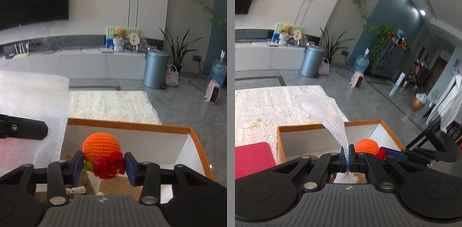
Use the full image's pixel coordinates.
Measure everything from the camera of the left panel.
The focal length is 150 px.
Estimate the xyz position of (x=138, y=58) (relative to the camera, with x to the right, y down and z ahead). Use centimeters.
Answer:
(27.6, -60.3, 163.9)

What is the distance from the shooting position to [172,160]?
0.317 m

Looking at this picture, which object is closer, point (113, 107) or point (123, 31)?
point (113, 107)

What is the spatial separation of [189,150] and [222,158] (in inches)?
35.21

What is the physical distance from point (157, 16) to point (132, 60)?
69.7 cm

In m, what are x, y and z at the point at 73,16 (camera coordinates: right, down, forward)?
(-0.436, -1.125, 1.506)

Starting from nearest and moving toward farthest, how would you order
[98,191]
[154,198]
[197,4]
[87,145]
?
[154,198], [87,145], [98,191], [197,4]

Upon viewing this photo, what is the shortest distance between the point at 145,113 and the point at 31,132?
40.7cm

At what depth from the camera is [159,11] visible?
5.099 feet

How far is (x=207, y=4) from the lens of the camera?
146.8 centimetres

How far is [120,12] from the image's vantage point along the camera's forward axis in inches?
60.74

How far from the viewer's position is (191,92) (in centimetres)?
165.7

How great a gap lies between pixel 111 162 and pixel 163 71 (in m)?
1.582

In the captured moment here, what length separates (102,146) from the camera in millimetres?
128

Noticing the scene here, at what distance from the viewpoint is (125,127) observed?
27.3cm

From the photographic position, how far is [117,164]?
0.121 meters

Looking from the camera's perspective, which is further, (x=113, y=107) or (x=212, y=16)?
(x=212, y=16)
